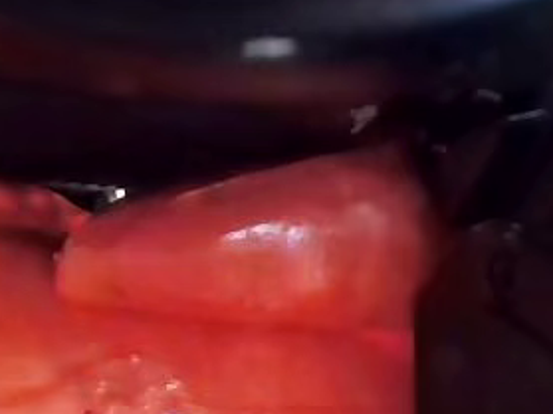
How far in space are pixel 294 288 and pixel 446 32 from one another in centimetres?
2.6

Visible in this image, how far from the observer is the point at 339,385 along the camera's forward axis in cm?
6.2

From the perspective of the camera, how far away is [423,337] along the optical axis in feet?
0.203

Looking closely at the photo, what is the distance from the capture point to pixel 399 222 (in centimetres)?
6.0

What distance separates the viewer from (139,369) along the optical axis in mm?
59

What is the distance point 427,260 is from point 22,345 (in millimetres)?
43

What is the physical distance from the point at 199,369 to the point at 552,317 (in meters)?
0.033

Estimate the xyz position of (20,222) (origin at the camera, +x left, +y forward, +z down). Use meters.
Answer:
(0.030, 0.068, 0.002)

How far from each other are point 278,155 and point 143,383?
28 mm

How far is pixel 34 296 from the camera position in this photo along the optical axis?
6.1 cm

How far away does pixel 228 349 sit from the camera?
0.199ft

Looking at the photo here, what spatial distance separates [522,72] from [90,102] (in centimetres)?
3.9

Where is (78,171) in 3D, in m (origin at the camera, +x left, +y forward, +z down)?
(0.023, 0.068, -0.004)

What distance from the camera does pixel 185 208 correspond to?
6.1 centimetres

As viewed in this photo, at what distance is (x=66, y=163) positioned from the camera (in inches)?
2.63

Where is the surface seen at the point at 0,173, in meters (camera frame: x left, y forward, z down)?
(0.032, 0.069, -0.004)

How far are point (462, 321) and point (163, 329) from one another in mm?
30

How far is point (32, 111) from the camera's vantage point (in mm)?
58
